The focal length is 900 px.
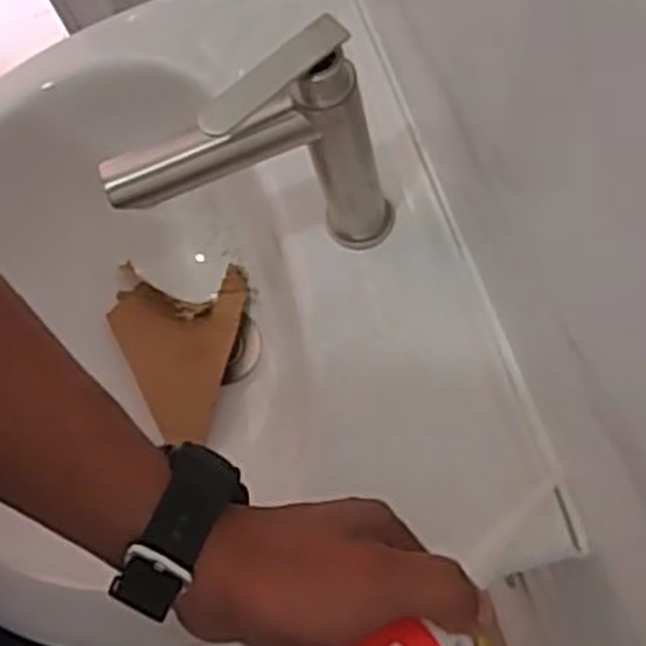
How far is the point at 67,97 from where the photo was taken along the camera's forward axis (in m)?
0.58

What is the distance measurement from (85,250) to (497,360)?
31.2 cm

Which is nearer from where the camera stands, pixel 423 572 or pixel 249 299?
pixel 423 572

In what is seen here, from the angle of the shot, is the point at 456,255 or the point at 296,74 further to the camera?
the point at 456,255

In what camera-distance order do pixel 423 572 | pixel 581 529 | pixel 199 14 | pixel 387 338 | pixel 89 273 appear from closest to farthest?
pixel 423 572
pixel 581 529
pixel 387 338
pixel 199 14
pixel 89 273

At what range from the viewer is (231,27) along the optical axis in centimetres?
57.5

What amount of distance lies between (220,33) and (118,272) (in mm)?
189

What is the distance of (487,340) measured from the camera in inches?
19.15

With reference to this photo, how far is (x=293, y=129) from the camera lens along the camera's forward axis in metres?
0.41

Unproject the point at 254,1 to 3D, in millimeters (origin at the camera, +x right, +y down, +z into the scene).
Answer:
(-45, -213, 574)

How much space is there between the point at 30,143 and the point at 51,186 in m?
0.04

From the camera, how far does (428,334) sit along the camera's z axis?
0.50 metres

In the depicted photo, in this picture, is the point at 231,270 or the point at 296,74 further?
the point at 231,270

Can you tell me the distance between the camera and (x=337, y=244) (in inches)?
20.61

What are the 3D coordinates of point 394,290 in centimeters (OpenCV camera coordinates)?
(4.0, -1.9, 51.3)

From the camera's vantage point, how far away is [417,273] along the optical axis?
512 mm

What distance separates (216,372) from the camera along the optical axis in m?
0.64

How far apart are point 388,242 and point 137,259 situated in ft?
0.71

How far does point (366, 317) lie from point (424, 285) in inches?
1.47

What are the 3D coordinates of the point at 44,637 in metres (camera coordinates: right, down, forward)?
(-0.142, 0.158, 0.469)

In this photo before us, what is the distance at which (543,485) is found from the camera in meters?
0.45

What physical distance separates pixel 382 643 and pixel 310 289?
22.8 centimetres

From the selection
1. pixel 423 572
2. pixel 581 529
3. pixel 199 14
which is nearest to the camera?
pixel 423 572
